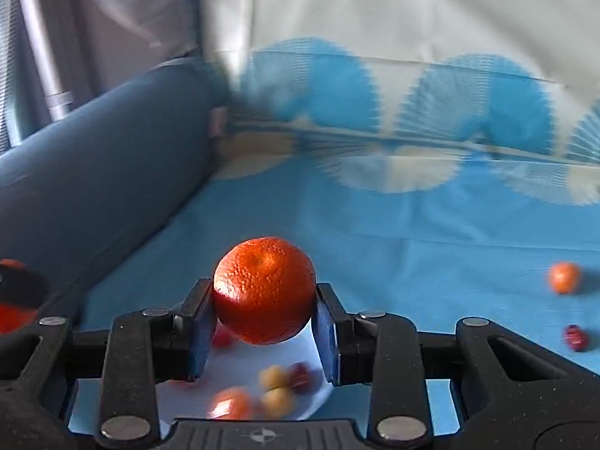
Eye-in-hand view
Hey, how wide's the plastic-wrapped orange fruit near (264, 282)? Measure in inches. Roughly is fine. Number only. 1
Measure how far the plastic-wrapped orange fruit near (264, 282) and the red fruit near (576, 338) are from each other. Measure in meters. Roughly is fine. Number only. 0.42
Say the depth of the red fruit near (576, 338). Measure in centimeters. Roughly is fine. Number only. 37
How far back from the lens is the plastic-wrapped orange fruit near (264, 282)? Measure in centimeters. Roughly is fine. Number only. 12
